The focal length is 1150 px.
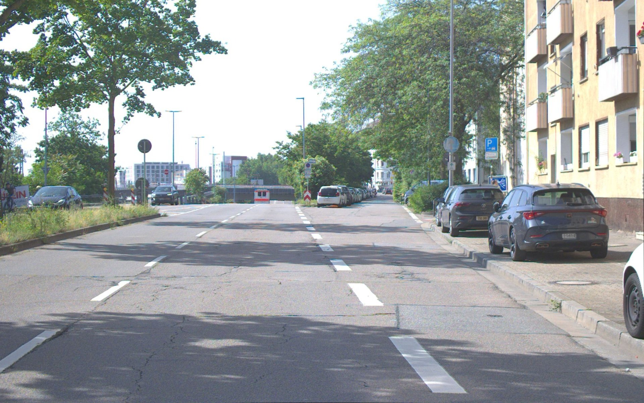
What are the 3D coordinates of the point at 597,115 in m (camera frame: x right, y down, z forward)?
(8.58, -2.51, 35.56)

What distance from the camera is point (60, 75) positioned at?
42440mm

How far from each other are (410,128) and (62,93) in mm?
32638

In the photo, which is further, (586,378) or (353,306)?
(353,306)

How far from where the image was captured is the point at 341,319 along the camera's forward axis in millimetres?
12982

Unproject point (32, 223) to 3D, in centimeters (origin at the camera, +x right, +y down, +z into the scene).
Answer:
(-657, 60, 2629)

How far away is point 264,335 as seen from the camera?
37.8 feet

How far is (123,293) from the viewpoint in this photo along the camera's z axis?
50.7ft

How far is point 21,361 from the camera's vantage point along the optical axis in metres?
9.59

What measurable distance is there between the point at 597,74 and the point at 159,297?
24.4 meters

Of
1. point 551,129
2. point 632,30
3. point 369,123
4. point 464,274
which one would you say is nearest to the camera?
point 464,274

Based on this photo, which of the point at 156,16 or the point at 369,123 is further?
the point at 369,123

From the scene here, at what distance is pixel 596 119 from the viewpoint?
116 feet

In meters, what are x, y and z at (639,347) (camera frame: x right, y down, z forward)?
(3.04, 1.42, 10.91)

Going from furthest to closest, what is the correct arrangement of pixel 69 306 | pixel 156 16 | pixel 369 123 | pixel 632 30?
pixel 369 123 > pixel 156 16 > pixel 632 30 > pixel 69 306

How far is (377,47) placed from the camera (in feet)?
215

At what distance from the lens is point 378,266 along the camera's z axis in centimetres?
2119

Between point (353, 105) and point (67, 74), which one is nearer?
point (67, 74)

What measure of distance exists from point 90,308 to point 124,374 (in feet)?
15.2

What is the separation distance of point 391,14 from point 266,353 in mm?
55194

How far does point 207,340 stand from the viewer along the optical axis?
1112 centimetres

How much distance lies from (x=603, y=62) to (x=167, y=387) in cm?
2806

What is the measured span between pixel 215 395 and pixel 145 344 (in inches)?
106
